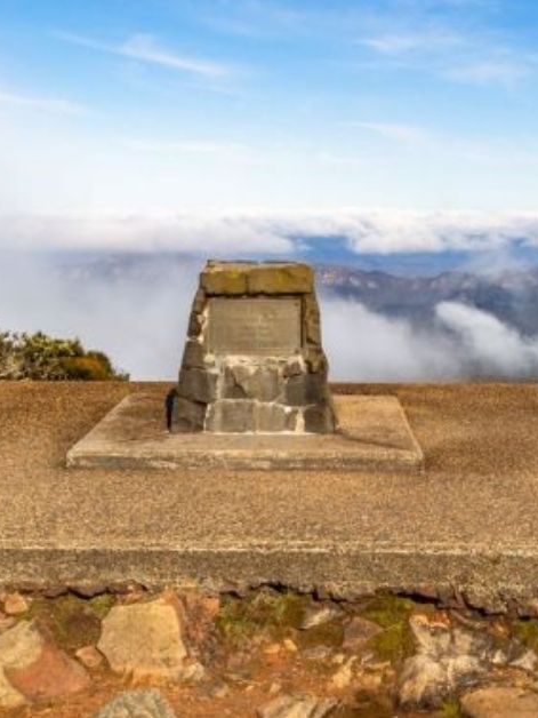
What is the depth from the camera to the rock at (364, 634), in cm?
535.2
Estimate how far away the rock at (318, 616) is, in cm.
546.5
